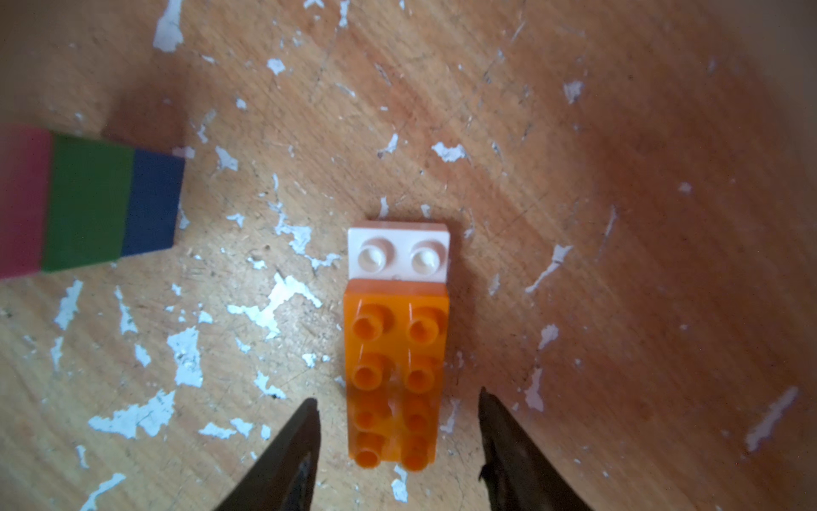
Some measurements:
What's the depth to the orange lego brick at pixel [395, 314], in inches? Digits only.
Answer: 3
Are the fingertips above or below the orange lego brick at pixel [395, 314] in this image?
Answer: below
